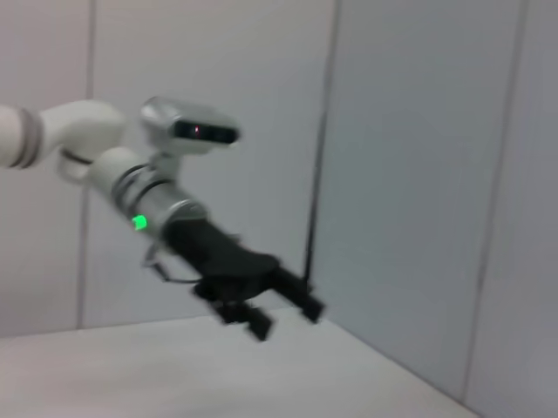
Depth reading at the spot at pixel [375, 330]?
[A] 33 in [B] 66 in
A
Which of the spot at pixel [398, 54] or the spot at pixel [266, 250] is the shorter distance from the camera?
[A] the spot at pixel [266, 250] [B] the spot at pixel [398, 54]
B
Under 20 in from the camera, the spot at pixel [266, 365]?
[A] No [B] Yes
A
Depth estimate for the spot at pixel [498, 370], please.
[A] 47 in [B] 25 in
B
